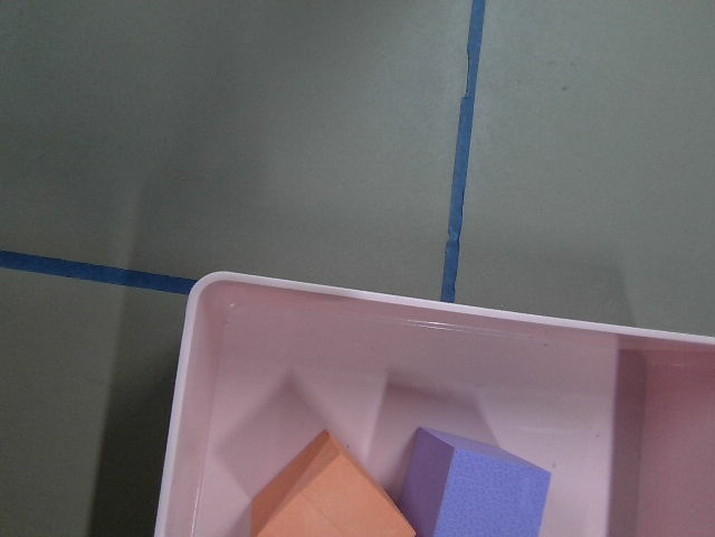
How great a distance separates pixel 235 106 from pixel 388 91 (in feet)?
0.347

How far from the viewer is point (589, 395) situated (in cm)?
37.2

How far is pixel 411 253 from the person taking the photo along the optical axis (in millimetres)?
357

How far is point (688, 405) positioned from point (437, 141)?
0.247 m

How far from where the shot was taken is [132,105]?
33.0 cm

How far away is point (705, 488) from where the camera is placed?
1.076 feet

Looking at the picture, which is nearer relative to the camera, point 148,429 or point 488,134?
point 148,429

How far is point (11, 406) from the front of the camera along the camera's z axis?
0.995 feet

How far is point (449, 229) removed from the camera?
14.33 inches

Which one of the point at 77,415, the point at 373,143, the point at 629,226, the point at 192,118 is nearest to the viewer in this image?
the point at 77,415

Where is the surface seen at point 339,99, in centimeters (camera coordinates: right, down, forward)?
(-1.3, -11.8, 35.6)

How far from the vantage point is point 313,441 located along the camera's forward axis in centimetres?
32.8

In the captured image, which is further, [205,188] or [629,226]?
[629,226]

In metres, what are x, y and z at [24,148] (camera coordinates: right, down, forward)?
(-0.204, -0.075, 0.316)

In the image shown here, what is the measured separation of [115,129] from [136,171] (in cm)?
3.0

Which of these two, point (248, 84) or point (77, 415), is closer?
point (77, 415)

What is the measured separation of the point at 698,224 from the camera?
1.325 feet

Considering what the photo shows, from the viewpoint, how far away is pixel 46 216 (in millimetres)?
315

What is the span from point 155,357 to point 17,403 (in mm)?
81

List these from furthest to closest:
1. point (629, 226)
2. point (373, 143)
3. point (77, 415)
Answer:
point (629, 226)
point (373, 143)
point (77, 415)

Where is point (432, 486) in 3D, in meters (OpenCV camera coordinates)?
(0.043, 0.123, 0.299)

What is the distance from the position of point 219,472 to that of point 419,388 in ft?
0.451

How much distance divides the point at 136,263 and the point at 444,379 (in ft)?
0.698
